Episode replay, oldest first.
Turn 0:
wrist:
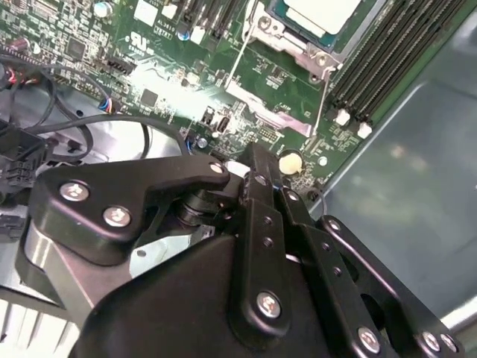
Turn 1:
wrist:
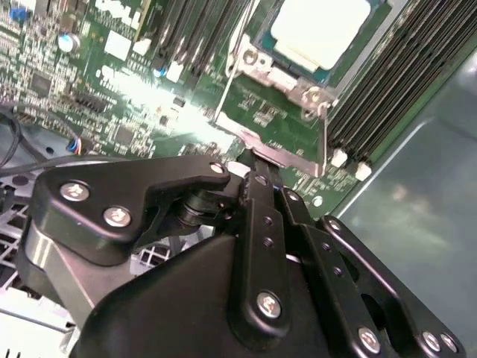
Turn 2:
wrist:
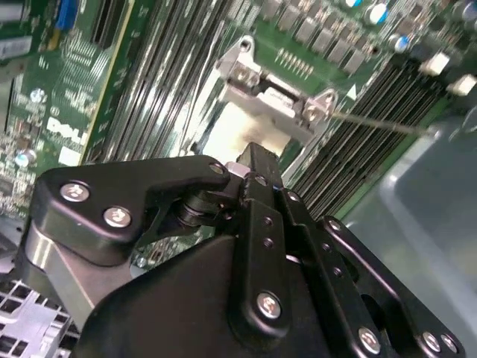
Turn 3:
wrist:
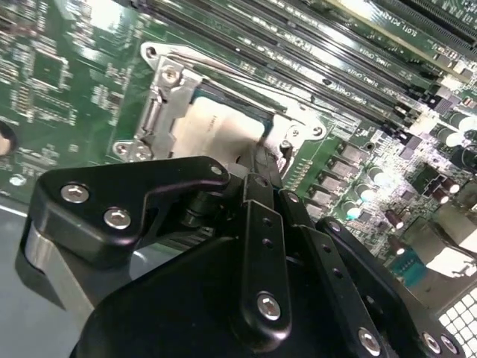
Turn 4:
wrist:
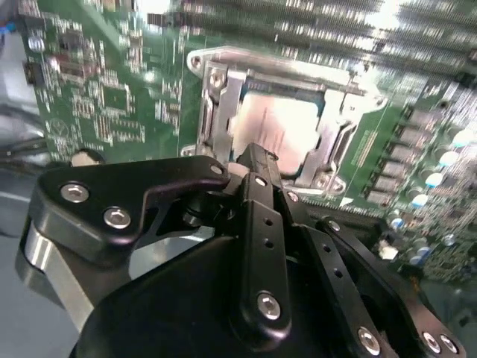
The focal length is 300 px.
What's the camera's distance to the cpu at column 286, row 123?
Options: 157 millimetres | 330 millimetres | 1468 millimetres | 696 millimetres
157 millimetres
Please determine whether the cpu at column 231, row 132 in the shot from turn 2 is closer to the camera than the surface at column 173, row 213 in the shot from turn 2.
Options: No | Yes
No
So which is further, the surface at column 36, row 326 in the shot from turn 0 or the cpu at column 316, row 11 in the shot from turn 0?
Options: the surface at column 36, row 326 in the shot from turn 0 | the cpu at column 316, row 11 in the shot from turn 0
the surface at column 36, row 326 in the shot from turn 0
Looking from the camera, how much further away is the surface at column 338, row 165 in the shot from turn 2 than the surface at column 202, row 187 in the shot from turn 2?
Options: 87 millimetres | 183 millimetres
87 millimetres
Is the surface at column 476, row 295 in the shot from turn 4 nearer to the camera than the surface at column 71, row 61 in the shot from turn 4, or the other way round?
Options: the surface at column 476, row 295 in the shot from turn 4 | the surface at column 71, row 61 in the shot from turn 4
the surface at column 71, row 61 in the shot from turn 4
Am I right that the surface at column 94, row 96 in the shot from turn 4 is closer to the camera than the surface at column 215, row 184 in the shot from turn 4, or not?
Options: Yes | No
No
